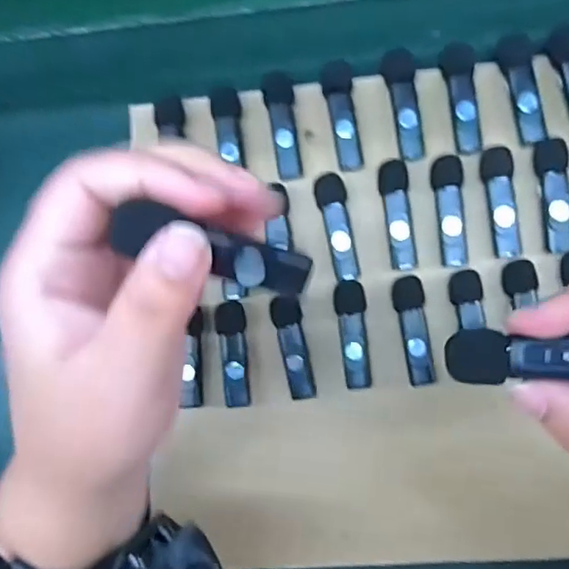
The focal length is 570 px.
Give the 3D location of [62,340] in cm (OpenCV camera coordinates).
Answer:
(-6.7, 1.7, 17.3)

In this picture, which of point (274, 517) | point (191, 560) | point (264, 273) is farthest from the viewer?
point (274, 517)

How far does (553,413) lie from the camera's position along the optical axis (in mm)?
188

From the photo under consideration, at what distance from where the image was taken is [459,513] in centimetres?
35.2

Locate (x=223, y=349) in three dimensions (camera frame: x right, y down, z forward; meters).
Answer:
(-0.037, 0.040, 0.349)

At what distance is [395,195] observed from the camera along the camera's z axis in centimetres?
35.0

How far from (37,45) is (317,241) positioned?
0.234 m

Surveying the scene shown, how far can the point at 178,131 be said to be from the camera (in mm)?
373

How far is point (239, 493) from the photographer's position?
34.1cm

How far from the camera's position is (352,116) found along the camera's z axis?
1.178 ft

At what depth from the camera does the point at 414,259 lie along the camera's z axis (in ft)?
1.131

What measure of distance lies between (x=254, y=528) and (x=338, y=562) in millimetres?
59

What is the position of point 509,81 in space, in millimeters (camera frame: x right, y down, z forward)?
(132, -118, 350)

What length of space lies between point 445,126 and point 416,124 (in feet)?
0.057

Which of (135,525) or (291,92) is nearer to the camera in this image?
(135,525)

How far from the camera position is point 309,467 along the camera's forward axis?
0.359m

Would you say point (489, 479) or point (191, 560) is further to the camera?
point (489, 479)

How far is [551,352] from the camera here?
189mm

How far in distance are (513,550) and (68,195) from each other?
32.4 centimetres

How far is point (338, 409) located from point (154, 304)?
230mm

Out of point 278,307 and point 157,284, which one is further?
point 278,307

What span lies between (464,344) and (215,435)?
19.3cm

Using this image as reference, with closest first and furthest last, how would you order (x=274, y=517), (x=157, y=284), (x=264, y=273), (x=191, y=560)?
1. (x=157, y=284)
2. (x=264, y=273)
3. (x=191, y=560)
4. (x=274, y=517)
